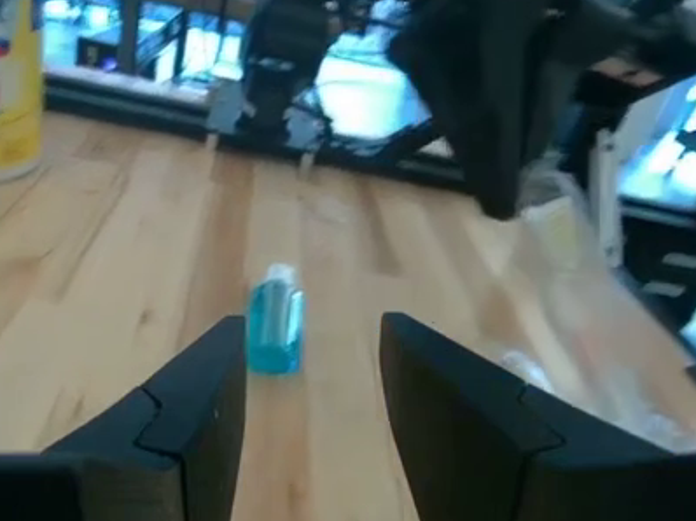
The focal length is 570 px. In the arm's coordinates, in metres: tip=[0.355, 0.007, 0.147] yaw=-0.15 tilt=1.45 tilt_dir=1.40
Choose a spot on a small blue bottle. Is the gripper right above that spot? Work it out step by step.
Small blue bottle: at (277, 296)
Where the gripper would land: below the image
Error right in the image ≈ 0.022 m
Error up in the image ≈ 0.223 m
Image right, in the arm's axes = (cos(yaw), sin(yaw)) = (cos(-0.15), sin(-0.15)) = (0.989, -0.149)
Image up, in the arm's axes = (-sin(yaw), cos(yaw)) = (0.149, 0.989)
Move = error right · image right + error up · image up = 0.022 · (0.989, -0.149) + 0.223 · (0.149, 0.989) = (0.055, 0.217) m
Target = tip + move = (0.355, 0.007) + (0.055, 0.217) = (0.410, 0.224) m
Length of the move = √(0.055² + 0.217²) = 0.224 m
Lined up (within 0.02 m)? 0.224 ≥ 0.02, so no
